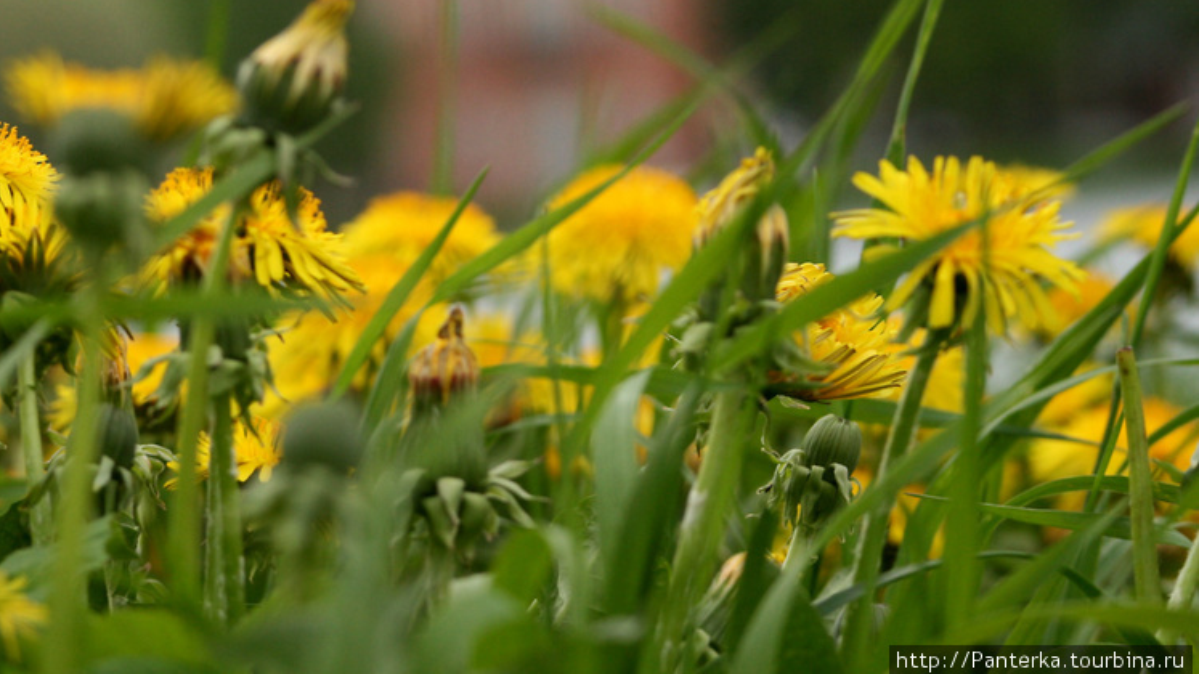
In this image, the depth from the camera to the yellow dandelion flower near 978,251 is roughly 37.3 cm.
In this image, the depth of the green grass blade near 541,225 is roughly 38.1 cm.
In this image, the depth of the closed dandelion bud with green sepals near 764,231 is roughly 33.4 cm.
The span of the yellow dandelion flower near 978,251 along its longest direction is 4.5 cm.
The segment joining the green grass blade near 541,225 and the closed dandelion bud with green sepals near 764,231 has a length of 5.8 cm.
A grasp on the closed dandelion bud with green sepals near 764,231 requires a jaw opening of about 1.6 cm.
